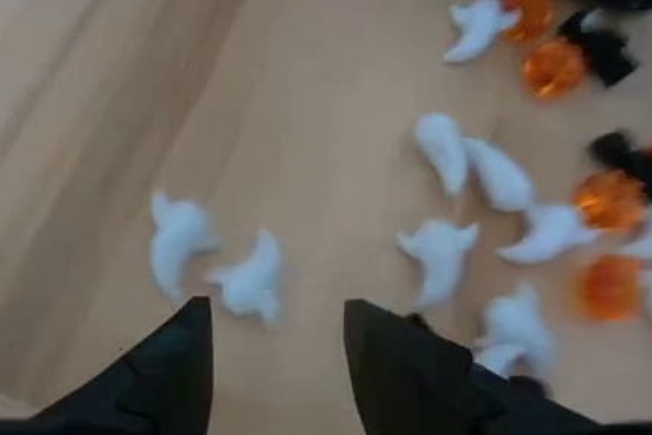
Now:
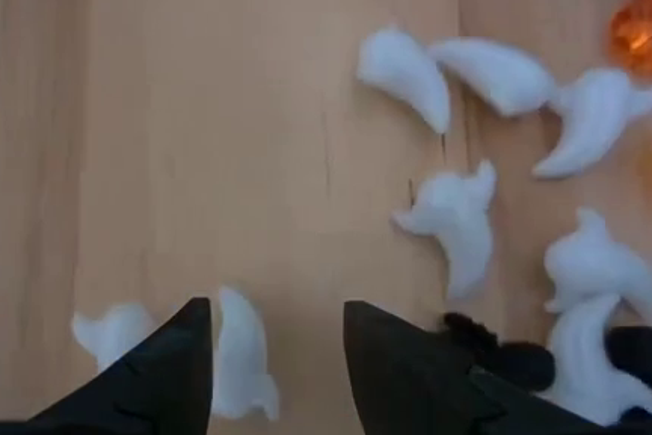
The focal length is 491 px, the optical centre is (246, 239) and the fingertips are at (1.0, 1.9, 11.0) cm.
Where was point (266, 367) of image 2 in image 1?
[276, 288]
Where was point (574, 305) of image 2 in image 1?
[494, 346]
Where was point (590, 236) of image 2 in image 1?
[522, 306]
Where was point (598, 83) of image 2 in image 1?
[558, 214]
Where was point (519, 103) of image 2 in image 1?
[506, 202]
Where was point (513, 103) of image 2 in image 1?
[502, 201]
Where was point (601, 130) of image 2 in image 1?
[549, 244]
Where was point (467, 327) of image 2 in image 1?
[423, 324]
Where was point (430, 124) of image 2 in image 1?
[445, 187]
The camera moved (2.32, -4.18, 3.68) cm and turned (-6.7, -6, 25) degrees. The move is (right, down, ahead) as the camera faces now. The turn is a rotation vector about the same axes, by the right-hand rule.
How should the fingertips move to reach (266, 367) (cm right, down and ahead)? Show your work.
Match in image 1: (276, 288)
Lens distortion: small
Without the rotation = (276, 288) rotated by (6.7, 6, -25) degrees = (332, 204)
Disparity in y = 204 − 367 = -163 px
Pixels from centre = 204 − 239 = -35 px
Depth = (focal length × move down − pixels from centre × move ahead) ÷ disparity = (491 × (-4.18) − (-35) × 3.68) ÷ (-163) = (-2052.38 − (-128.8)) ÷ (-163) = -1923.58 ÷ (-163) = 11.8 cm
Right of the camera = (x − centre x) × depth ÷ focal length = (266 − 246) × 11.8 ÷ 491 = 0.5 cm
Down from the camera = (y − centre y) × depth ÷ focal length = (367 − 239) × 11.8 ÷ 491 = 3.1 cm
Offset = (right, down, depth) − fingertips = (0.5, 3.1, 11.8) − (1.0, 1.9, 11.0) = (-0.5, 1.2, 0.8) cm
Between the fingers? maybe
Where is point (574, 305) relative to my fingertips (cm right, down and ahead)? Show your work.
Match in image 1: (494, 346)
Lens distortion: small
Without the rotation = (494, 346) rotated by (6.7, 6, -25) degrees = (571, 162)
Disparity in y = 162 − 305 = -143 px
Pixels from centre = 162 − 239 = -77 px
Depth = (focal length × move down − pixels from centre × move ahead) ÷ disparity = (491 × (-4.18) − (-77) × 3.68) ÷ (-143) = (-2052.38 − (-283.36)) ÷ (-143) = -1769.02 ÷ (-143) = 12.4 cm
Right of the camera = (x − centre x) × depth ÷ focal length = (574 − 246) × 12.4 ÷ 491 = 8.3 cm
Down from the camera = (y − centre y) × depth ÷ focal length = (305 − 239) × 12.4 ÷ 491 = 1.7 cm
Offset = (right, down, depth) − fingertips = (8.3, 1.7, 12.4) − (1.0, 1.9, 11.0) = (7.3, -0.2, 1.4) cm
Between the fingers? no
